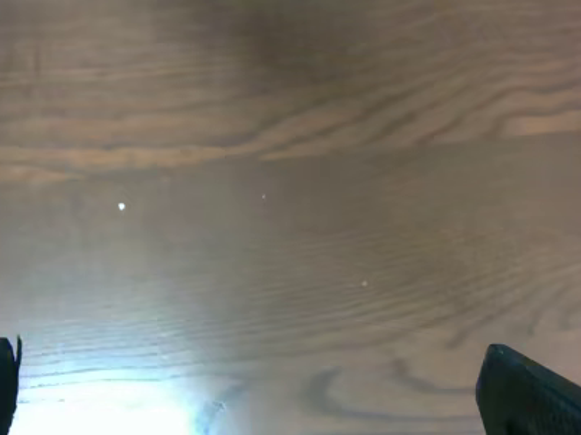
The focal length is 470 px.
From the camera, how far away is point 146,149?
1.212 feet

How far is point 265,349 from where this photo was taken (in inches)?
15.23

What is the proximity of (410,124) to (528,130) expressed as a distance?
0.116 m

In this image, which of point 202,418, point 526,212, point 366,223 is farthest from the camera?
point 526,212

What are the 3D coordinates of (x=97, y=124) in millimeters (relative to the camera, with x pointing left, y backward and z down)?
(155, -361, -75)

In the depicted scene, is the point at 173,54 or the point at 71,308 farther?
the point at 173,54

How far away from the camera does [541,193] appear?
1.474 ft

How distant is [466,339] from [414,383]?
0.200 ft

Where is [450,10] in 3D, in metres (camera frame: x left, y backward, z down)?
(-0.144, -0.435, -0.188)

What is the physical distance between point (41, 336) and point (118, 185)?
13.2 cm

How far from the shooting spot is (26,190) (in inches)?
13.67

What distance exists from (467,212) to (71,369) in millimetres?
359

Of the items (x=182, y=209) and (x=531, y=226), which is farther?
(x=531, y=226)

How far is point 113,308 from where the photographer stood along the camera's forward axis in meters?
0.360

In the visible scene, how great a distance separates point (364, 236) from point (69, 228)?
242mm

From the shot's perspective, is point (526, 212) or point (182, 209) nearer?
point (182, 209)

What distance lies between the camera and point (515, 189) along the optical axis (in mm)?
443

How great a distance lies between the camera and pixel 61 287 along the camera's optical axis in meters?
0.351

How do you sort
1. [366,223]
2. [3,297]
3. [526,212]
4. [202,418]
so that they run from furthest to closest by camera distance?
1. [526,212]
2. [366,223]
3. [202,418]
4. [3,297]

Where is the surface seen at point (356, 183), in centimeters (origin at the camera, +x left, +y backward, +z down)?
(-5.6, -40.9, -2.9)

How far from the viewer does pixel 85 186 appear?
0.357 m

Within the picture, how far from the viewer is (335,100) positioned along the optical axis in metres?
0.407
